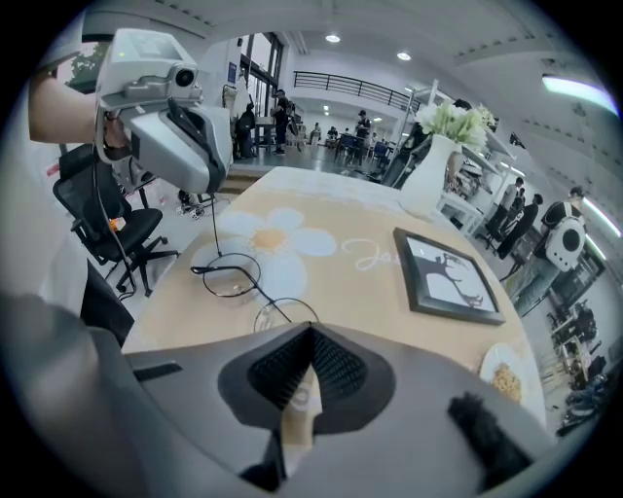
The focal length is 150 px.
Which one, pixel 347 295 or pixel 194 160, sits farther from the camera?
pixel 347 295

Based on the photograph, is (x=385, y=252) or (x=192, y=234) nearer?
(x=385, y=252)

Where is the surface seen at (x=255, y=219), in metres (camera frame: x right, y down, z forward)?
(-0.094, -0.049, 0.218)

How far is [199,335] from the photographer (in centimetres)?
9.2

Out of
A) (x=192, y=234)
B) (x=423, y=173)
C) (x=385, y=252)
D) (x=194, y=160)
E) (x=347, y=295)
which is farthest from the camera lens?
(x=192, y=234)

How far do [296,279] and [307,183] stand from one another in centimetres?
30.5

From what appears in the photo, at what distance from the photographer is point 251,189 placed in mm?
301

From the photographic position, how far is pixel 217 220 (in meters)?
0.203

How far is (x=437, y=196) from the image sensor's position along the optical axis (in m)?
0.289

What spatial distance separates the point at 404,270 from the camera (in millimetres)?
176

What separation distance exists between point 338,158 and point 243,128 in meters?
2.382

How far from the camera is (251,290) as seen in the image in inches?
5.22

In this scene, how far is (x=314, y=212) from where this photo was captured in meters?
0.258

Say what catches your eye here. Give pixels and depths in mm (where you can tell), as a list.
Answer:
- black office chair (140, 225)
- glasses (231, 276)
- printed white daisy (276, 238): 192 mm

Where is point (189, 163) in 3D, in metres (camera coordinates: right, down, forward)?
(-0.079, -0.054, 0.066)

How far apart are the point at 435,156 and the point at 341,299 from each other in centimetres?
38.9

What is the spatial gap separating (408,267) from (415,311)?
0.057 meters

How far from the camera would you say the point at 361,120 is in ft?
10.198
